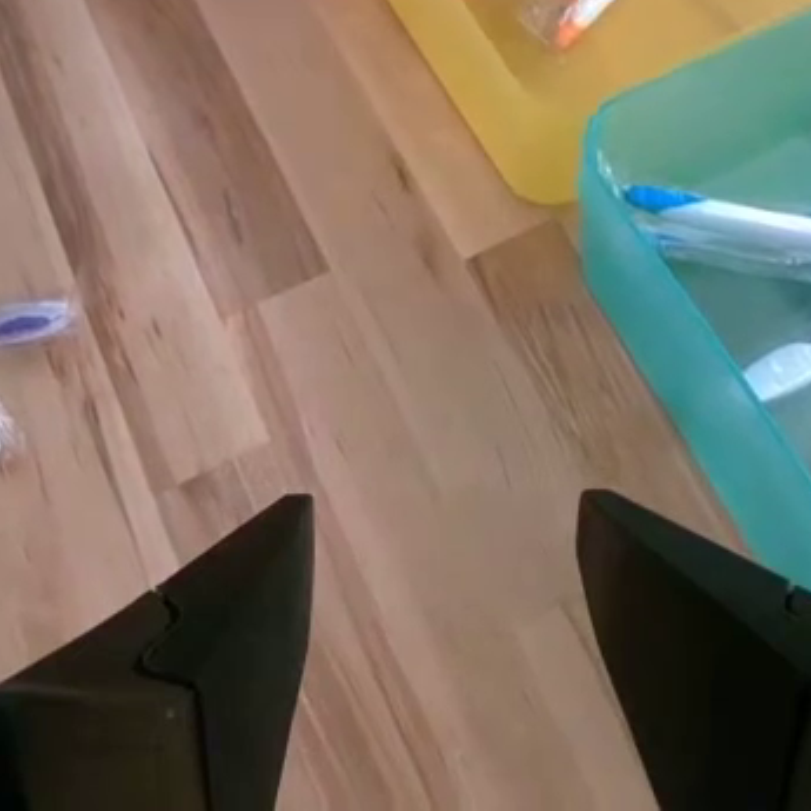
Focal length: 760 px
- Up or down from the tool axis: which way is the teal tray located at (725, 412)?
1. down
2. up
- 1
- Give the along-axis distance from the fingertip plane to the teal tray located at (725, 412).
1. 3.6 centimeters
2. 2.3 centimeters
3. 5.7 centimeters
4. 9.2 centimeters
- 4
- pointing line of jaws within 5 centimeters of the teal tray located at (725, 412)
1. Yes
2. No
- 2
